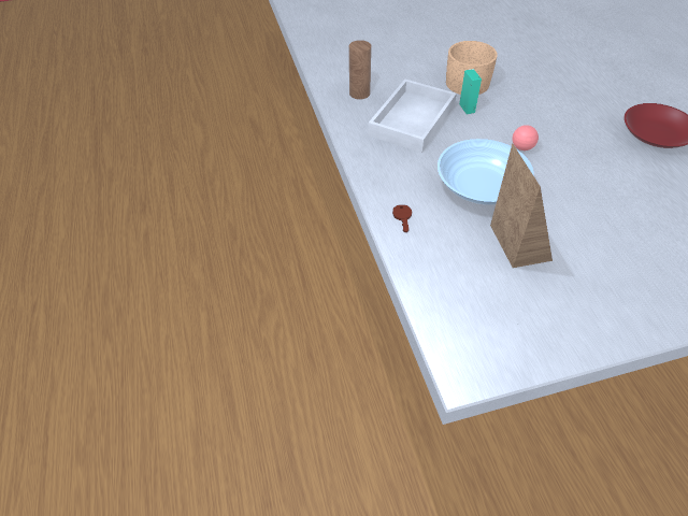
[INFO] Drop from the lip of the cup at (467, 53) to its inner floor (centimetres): 4.7 centimeters
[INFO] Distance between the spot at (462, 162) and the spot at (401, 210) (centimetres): 11.8 centimeters
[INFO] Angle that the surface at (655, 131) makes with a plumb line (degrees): 90°
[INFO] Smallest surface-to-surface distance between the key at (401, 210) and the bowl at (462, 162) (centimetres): 5.1 centimeters
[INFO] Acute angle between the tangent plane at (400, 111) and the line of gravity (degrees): 90°
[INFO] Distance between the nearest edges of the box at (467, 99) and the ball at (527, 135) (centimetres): 7.9 centimeters
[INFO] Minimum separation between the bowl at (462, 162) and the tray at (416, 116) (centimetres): 3.8 centimeters
